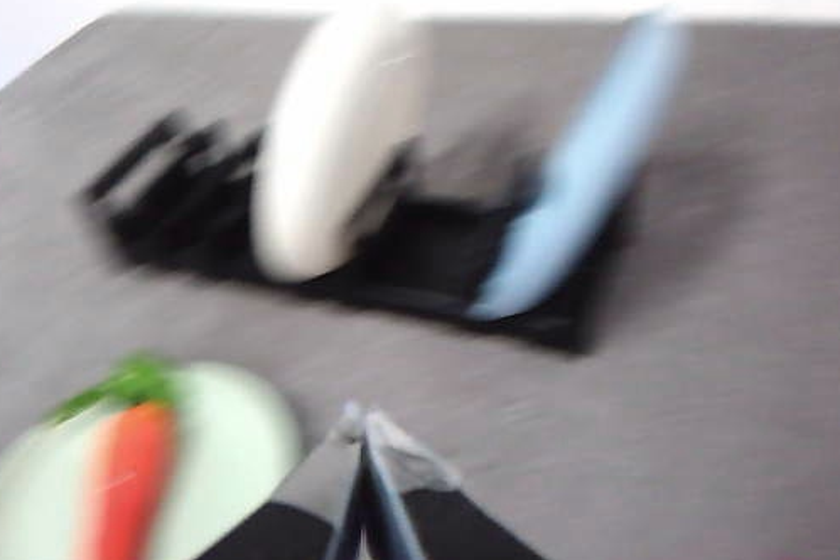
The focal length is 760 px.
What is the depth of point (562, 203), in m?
0.376
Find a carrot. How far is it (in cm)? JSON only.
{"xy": [137, 451], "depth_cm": 45.7}
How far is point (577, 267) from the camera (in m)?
0.445
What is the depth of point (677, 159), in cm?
59.9
